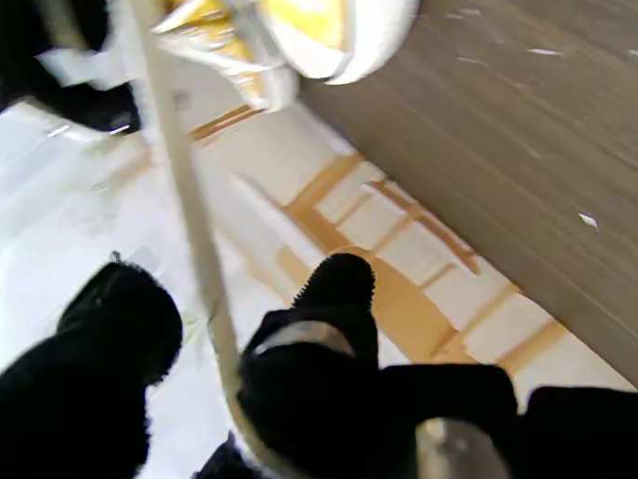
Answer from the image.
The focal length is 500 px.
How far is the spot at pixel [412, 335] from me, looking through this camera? 435 millimetres.
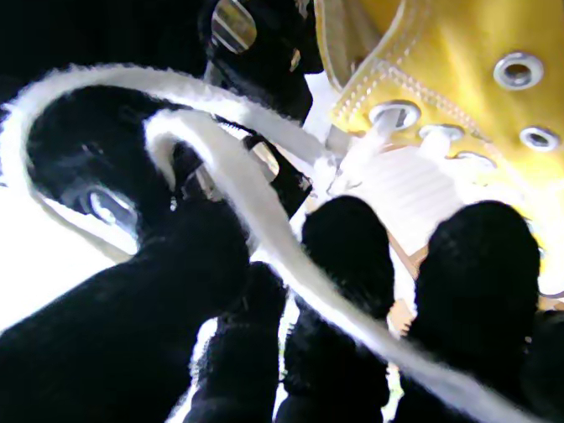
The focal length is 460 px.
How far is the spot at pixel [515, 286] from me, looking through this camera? 74 millimetres.
